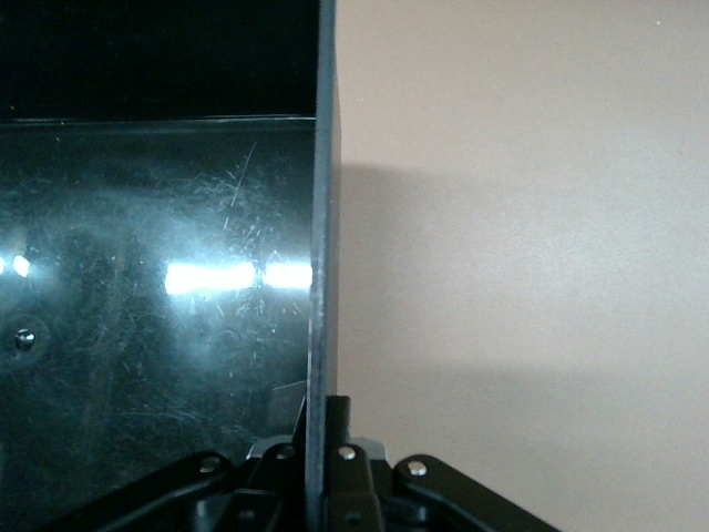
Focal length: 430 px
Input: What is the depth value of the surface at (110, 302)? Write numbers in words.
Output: Twenty-three centimetres.
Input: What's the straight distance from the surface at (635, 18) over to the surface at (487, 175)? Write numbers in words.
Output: Fifteen centimetres.
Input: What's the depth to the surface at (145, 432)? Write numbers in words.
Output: Twenty-two centimetres.
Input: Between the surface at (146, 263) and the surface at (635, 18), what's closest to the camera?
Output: The surface at (146, 263).
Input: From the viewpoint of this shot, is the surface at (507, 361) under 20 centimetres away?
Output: No.
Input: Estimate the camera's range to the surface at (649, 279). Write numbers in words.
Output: Twenty-eight centimetres.
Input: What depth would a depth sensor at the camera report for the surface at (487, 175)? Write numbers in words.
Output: Twenty-seven centimetres.
